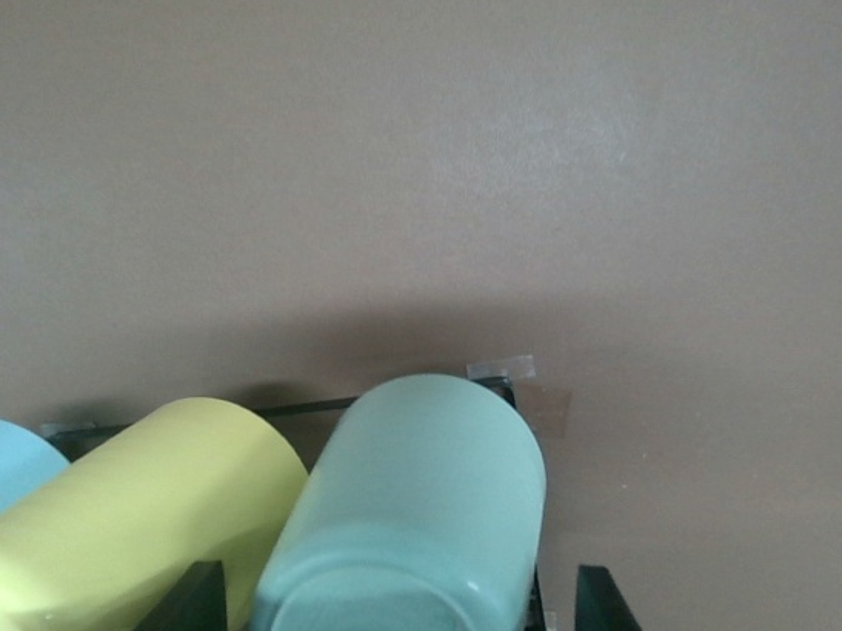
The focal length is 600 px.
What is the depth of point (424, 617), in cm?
12.4
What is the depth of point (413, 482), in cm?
13.9
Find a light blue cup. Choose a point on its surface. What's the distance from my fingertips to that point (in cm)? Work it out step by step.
Where the fingertips would meet: at (408, 579), depth ≈ 16.4 cm
Light blue cup: at (393, 591), depth ≈ 12.3 cm
Ahead = object depth - fingertip depth = 12.3 - 16.4 = -4.1 cm
Right of the fingertips ≈ 0.0 cm
Down from the fingertips ≈ -1.2 cm
Distance = √(ahead² + right² + down²) = √((-4.1)² + 0.0² + (-1.2)²) = 4.3 cm
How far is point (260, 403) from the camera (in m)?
0.280
